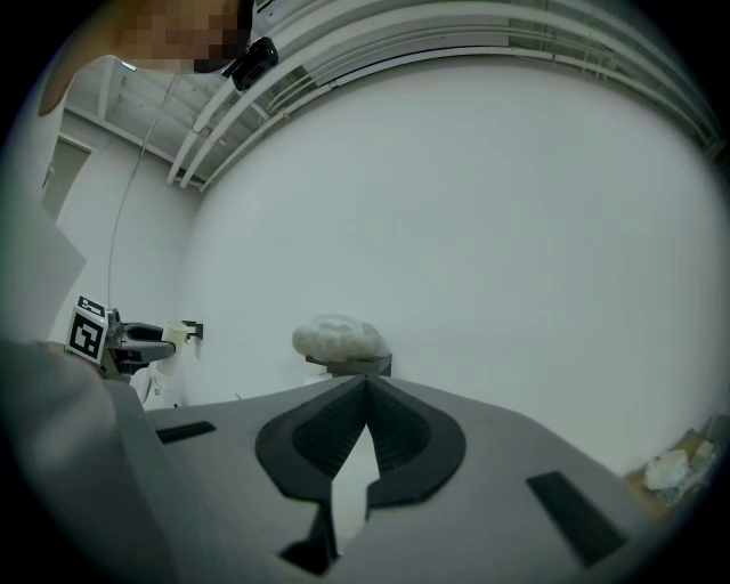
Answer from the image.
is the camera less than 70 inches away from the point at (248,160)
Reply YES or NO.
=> YES.
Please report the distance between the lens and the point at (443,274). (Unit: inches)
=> 12.5
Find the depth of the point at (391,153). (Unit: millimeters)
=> 417
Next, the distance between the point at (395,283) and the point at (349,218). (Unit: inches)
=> 8.8
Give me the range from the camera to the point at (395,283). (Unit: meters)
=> 0.361
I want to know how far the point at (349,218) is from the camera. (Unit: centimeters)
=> 44.4
